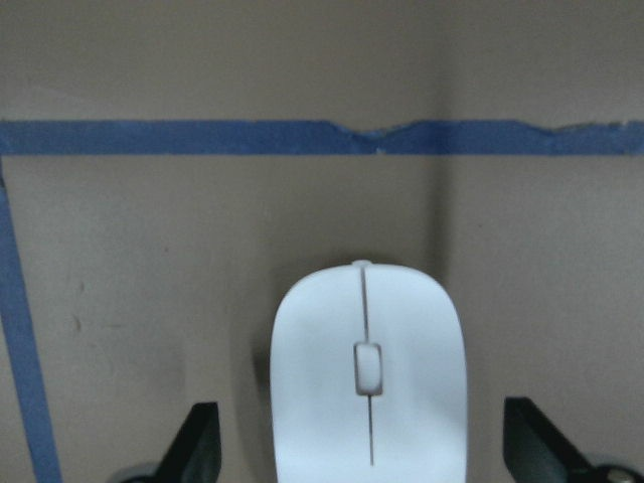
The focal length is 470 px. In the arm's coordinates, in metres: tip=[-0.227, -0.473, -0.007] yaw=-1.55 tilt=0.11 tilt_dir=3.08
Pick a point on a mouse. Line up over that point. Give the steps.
Mouse: pixel (369, 374)
Spot straight below the gripper: (358, 409)
Gap right in the picture ≈ 0.002 m
Gap up in the picture ≈ 0.025 m
Picture right, in the arm's axes = (cos(yaw), sin(yaw)) = (cos(-1.55), sin(-1.55)) = (0.021, -1.000)
Picture up, in the arm's axes = (-sin(yaw), cos(yaw)) = (1.000, 0.021)
Move = gap right × picture right + gap up × picture up = 0.002 × (0.021, -1.000) + 0.025 × (1.000, 0.021) = (0.025, -0.001) m
Goal = tip + move = (-0.227, -0.473) + (0.025, -0.001) = (-0.202, -0.474) m
Distance to move = √(0.025² + (-0.001)²) = 0.025 m
Lined up already (within 0.02 m)? 0.025 ≥ 0.02, so no
